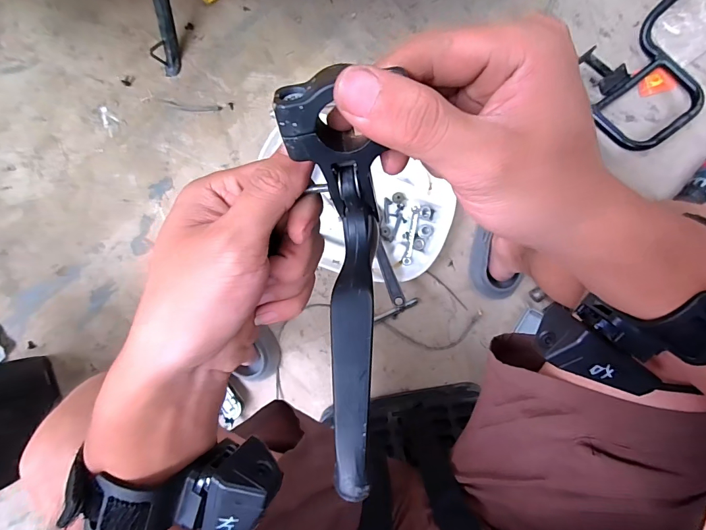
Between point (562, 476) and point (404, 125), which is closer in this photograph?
point (404, 125)

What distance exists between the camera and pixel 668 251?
0.154 m

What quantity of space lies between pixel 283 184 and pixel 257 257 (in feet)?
0.108

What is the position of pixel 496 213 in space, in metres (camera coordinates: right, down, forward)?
(0.056, -0.020, 0.145)

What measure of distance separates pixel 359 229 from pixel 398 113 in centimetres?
6.6

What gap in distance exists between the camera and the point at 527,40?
12.9 centimetres

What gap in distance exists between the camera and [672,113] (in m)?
0.657

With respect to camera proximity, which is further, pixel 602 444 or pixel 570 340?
pixel 602 444

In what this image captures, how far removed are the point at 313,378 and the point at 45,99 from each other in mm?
742

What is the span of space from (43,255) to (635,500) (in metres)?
0.923

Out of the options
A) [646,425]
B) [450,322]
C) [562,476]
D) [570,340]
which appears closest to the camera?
[570,340]

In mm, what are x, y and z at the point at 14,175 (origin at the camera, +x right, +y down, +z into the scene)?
(-642, -169, 698)

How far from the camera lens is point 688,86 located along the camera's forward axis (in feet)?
2.080

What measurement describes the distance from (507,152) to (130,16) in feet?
2.891

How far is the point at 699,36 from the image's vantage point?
0.660m

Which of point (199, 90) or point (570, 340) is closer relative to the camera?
point (570, 340)

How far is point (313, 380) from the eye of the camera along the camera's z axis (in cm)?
67.5

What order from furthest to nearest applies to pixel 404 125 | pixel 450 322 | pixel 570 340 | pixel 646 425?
pixel 450 322, pixel 646 425, pixel 570 340, pixel 404 125

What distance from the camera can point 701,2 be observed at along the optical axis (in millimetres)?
664

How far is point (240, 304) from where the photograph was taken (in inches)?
6.13

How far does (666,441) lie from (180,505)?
308mm

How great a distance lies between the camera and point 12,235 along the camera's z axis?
0.697 meters

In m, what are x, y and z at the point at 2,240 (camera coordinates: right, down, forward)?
(-0.660, -0.047, 0.694)
